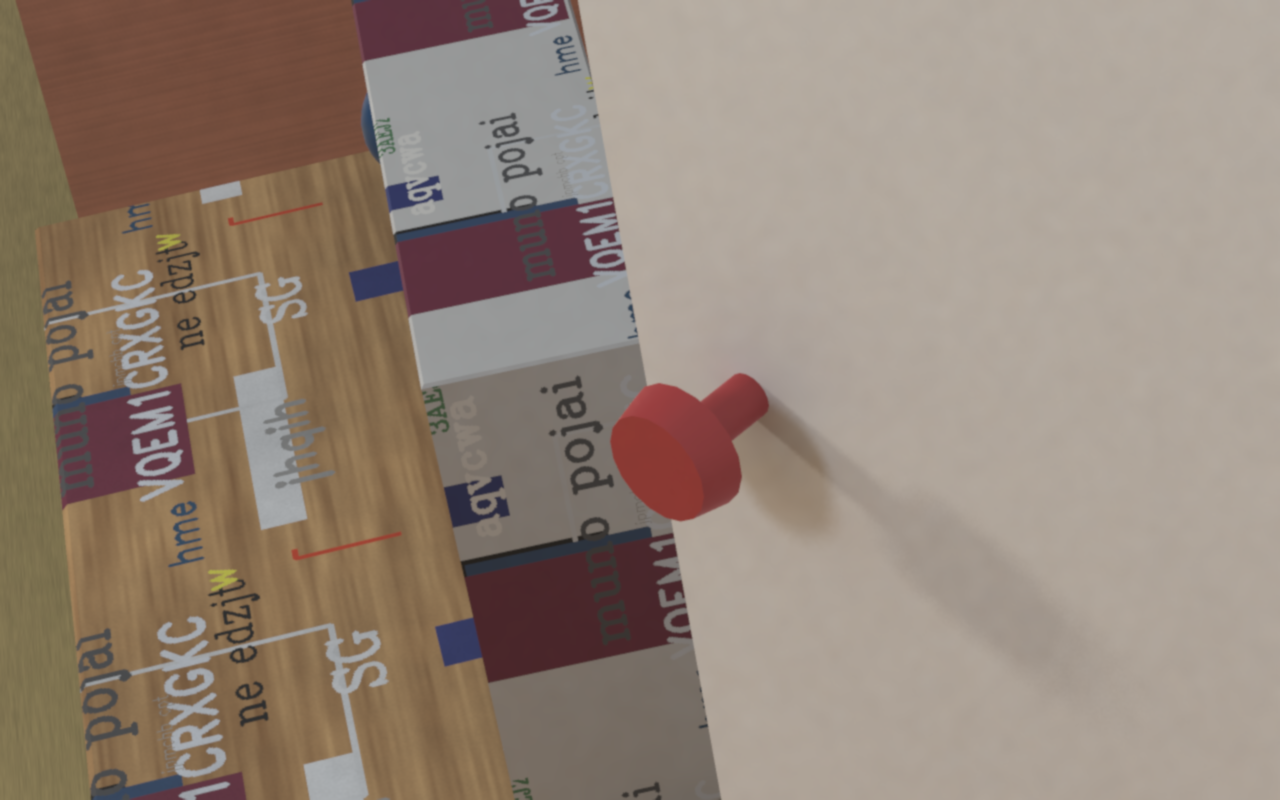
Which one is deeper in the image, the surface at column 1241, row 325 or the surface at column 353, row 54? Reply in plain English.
Comparing the surface at column 1241, row 325 and the surface at column 353, row 54, the more distant object is the surface at column 353, row 54.
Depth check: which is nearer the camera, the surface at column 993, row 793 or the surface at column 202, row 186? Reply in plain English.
In the comparison between the surface at column 993, row 793 and the surface at column 202, row 186, the closer to the camera is the surface at column 993, row 793.
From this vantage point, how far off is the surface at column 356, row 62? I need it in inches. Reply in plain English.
The camera is separated from the surface at column 356, row 62 by 60.2 inches.
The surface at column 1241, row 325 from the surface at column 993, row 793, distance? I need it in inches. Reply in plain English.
The straight-line distance between the surface at column 1241, row 325 and the surface at column 993, row 793 is 6.1 inches.
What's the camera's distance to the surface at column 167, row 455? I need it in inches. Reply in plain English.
The distance between the lens and the surface at column 167, row 455 is 41.5 inches.
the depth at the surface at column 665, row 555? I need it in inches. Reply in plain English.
Along the camera's viewing axis, the surface at column 665, row 555 is 33.1 inches out.
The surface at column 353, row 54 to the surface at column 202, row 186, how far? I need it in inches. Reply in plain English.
The Euclidean distance from the surface at column 353, row 54 to the surface at column 202, row 186 measures 3.7 inches.
